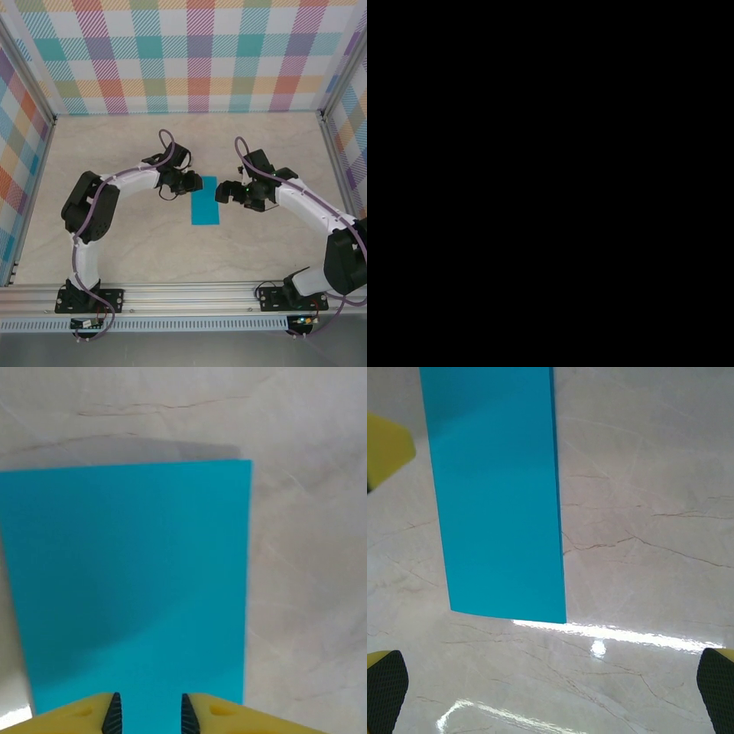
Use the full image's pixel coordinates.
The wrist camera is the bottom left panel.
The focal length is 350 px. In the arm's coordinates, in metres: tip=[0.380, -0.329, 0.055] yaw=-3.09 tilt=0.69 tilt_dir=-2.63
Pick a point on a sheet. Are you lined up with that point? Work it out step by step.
Sheet: pixel (128, 578)
Going straight down, the gripper lands at: (96, 671)
Offset right in the image ≈ 0.013 m
Offset up in the image ≈ 0.030 m
Image right, in the arm's axes = (cos(yaw), sin(yaw)) = (cos(-3.09), sin(-3.09)) = (-0.999, -0.052)
Image up, in the arm's axes = (-sin(yaw), cos(yaw)) = (0.052, -0.999)
Move = offset right * image right + offset up * image up = 0.013 * (-0.999, -0.052) + 0.030 * (0.052, -0.999) = (-0.011, -0.031) m
Goal = tip + move = (0.380, -0.329) + (-0.011, -0.031) = (0.369, -0.360) m
Distance to move = sqrt((-0.011)^2 + (-0.031)^2) = 0.033 m
Lined up (within 0.02 m)? 0.033 >= 0.02, so no
